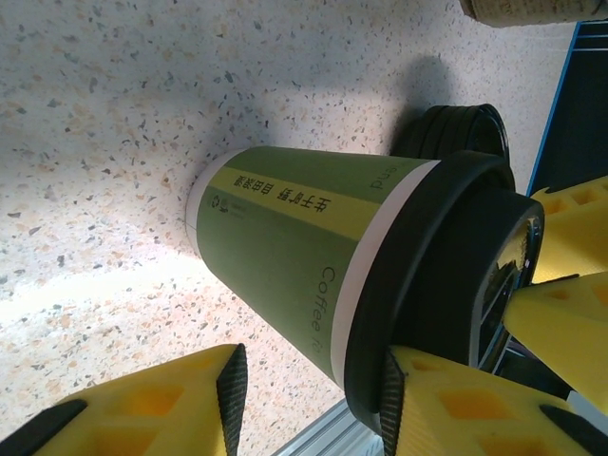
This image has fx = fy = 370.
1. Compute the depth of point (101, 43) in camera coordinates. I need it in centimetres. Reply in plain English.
That's 12 centimeters.
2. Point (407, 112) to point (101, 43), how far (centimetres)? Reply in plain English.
About 20 centimeters, straight-line.
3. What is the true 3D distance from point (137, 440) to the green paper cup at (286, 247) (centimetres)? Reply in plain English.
6 centimeters or so.
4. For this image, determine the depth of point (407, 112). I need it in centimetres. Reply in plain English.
About 27 centimeters from the camera.
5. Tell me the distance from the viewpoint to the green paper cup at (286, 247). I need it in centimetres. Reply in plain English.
Around 11 centimeters.
